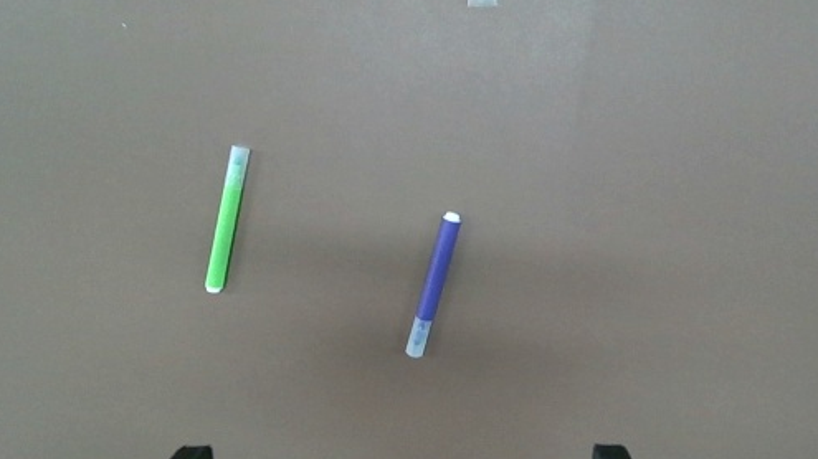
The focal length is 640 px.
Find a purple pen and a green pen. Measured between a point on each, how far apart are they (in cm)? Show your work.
Purple pen: pixel (451, 223), depth ≈ 54.3 cm
Green pen: pixel (238, 154), depth ≈ 54.6 cm
Difference in the image plane ≈ 19.1 cm
Depth difference = 54.6 − 54.3 = 0.3 cm
Straight-line distance = √(difference in the image plane² + depth difference²) = √(19.1² + 0.3²) = 19.1 cm
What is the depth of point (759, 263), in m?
0.544
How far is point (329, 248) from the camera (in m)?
0.561
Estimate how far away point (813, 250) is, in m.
0.540
